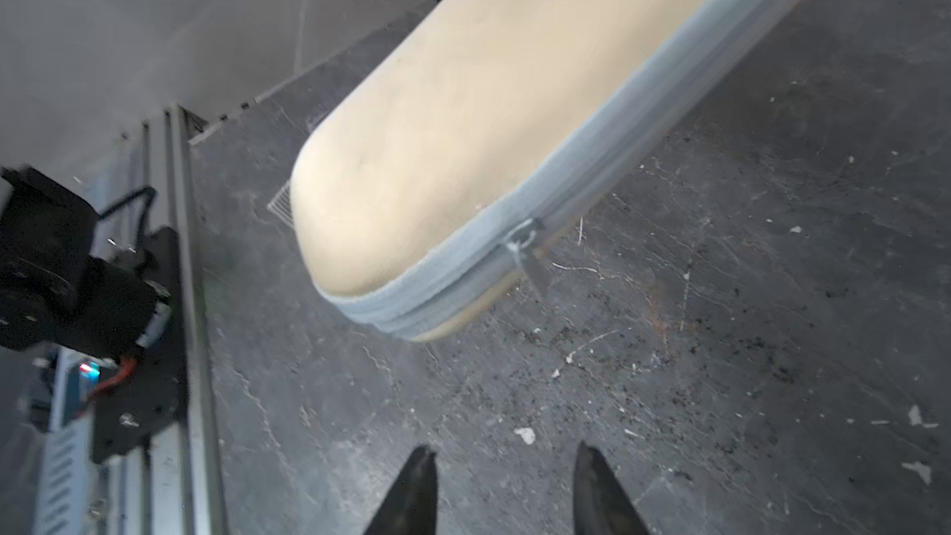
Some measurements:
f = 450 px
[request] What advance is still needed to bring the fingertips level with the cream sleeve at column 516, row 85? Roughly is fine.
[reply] Approximately 2 inches
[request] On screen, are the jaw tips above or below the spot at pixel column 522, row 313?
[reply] Below
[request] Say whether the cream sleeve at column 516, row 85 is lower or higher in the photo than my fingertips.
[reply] Higher
